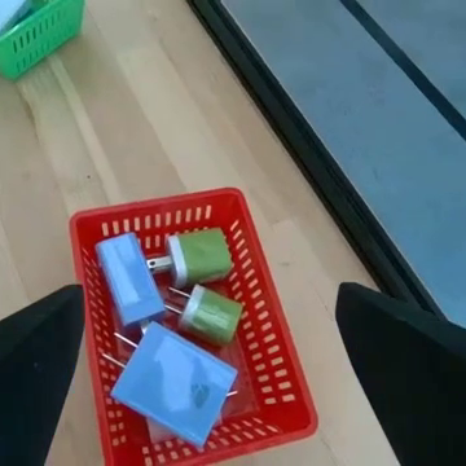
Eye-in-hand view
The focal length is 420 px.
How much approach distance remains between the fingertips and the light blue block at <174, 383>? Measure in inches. Approximately 3.4 in.
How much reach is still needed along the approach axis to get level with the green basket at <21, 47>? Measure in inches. Looks like 11.0 in.
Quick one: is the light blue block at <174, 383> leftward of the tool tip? yes
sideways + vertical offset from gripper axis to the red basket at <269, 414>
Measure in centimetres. In the tool frame, pointing the fingers straight at the red basket at <269, 414> calls for a shift of 4.6 cm to the right and 14.2 cm down.
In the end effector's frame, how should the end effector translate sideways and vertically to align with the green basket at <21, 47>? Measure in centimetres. The gripper should go 14.0 cm to the left and 7.7 cm up.
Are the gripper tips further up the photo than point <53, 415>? Yes.
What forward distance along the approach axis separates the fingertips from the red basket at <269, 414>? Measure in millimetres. 108 mm more.
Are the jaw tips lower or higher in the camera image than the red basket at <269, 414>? The jaw tips are higher in the camera image.
